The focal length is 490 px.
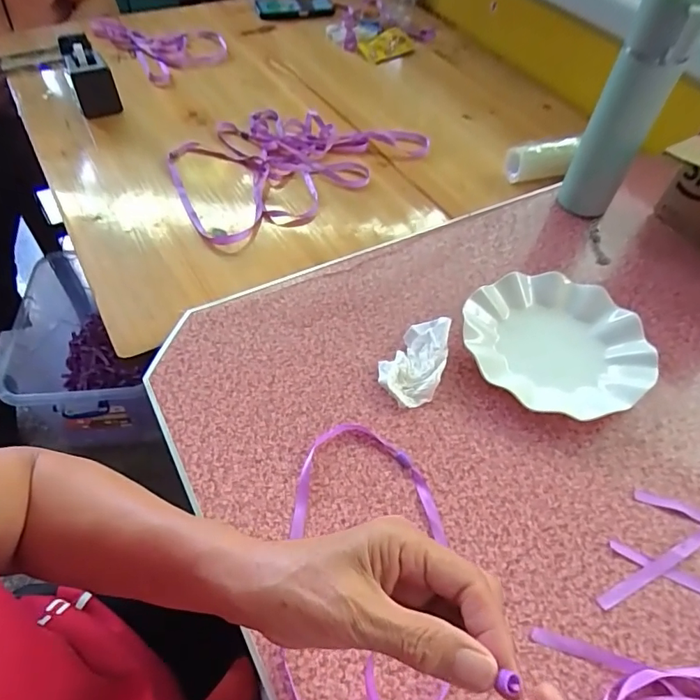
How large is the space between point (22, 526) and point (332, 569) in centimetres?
23.1

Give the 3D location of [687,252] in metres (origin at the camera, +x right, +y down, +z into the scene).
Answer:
(0.415, -0.117, 0.629)

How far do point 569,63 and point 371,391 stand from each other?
47.53 inches

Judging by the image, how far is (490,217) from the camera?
649 mm

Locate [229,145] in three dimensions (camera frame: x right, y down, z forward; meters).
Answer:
(-0.190, -0.315, 0.795)

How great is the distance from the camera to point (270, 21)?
3.487 feet

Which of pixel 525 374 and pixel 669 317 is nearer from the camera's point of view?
pixel 525 374

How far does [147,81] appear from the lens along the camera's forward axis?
36.73 inches

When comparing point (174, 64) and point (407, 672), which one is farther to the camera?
point (174, 64)

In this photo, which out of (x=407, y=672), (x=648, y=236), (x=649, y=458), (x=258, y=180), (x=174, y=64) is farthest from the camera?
(x=174, y=64)

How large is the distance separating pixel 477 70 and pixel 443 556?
1.065m

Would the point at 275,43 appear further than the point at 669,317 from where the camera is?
Yes

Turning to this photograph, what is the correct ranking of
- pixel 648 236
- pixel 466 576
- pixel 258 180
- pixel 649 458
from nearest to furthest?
pixel 466 576 < pixel 649 458 < pixel 648 236 < pixel 258 180

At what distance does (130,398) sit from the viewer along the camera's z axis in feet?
3.343

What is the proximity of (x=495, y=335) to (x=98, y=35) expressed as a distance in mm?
1001

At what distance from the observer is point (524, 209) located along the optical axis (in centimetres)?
66.8

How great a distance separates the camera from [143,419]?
110.8 cm

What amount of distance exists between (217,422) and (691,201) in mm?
615

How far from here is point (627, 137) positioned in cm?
59.4

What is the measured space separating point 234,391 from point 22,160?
1083 millimetres

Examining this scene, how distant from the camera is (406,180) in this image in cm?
77.2

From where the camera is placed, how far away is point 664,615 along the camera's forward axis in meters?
0.365

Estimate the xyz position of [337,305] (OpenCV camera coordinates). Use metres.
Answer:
(-0.014, -0.048, 0.549)
